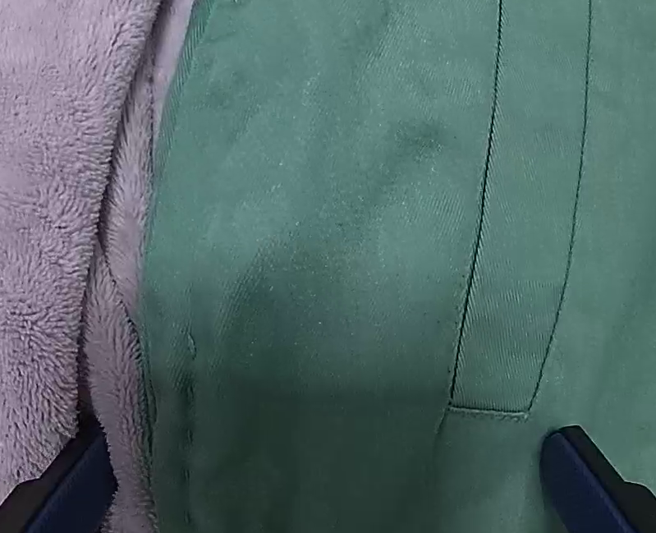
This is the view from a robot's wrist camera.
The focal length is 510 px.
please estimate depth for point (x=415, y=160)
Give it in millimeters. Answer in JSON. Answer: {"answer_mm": 109}
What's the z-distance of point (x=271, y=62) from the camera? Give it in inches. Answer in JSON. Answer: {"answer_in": 4.2}
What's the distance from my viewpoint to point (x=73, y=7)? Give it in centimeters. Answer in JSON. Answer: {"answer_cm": 10.2}
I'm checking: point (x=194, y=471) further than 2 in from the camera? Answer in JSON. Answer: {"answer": true}
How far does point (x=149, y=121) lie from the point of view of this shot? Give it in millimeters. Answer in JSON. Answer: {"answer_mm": 108}
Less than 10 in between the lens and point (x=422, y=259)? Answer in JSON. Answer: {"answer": true}
